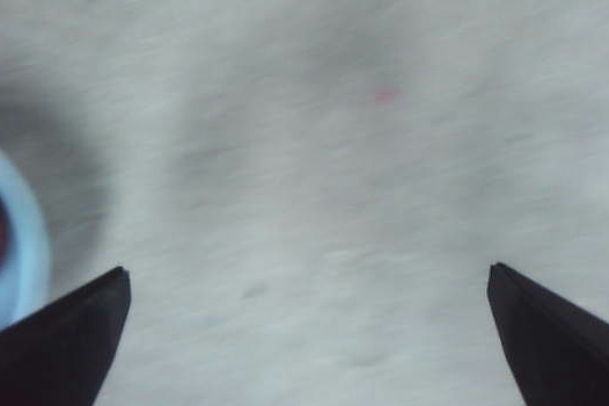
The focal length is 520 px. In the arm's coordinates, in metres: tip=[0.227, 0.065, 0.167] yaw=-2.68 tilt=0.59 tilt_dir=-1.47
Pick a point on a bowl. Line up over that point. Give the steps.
Bowl: at (16, 288)
Going straight down, the gripper lands at: (241, 264)
Gap right in the picture ~ -0.095 m
Gap up in the picture ~ -0.010 m
Picture right, in the arm's axes = (cos(yaw), sin(yaw)) = (cos(-2.68), sin(-2.68)) = (-0.895, -0.445)
Picture up, in the arm's axes = (-sin(yaw), cos(yaw)) = (0.445, -0.895)
Move = gap right * picture right + gap up * picture up = -0.095 * (-0.895, -0.445) + (-0.010) * (0.445, -0.895) = (0.081, 0.051) m
Goal = tip + move = (0.227, 0.065) + (0.081, 0.051) = (0.308, 0.116) m
Length of the move = sqrt(0.081**2 + 0.051**2) = 0.096 m
Already lined up (within 0.02 m)? 0.096 >= 0.02, so no
